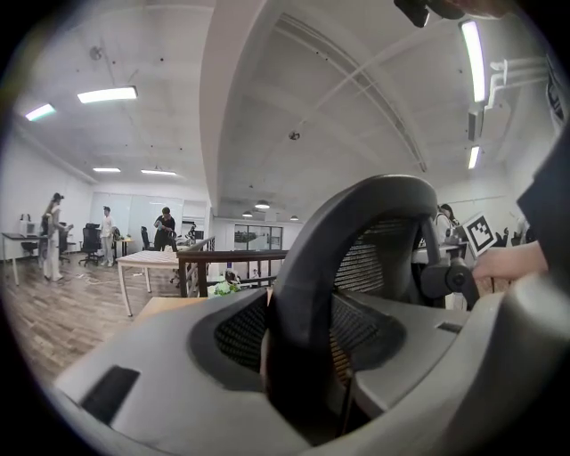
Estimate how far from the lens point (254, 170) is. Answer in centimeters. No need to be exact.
441 centimeters

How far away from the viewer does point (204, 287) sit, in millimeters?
879 millimeters

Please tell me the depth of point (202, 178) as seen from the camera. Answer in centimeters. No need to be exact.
439 centimeters

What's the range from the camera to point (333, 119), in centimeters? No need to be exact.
233 centimeters

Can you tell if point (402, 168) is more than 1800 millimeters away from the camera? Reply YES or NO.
YES

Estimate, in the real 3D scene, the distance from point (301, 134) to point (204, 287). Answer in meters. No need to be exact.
3.45 meters

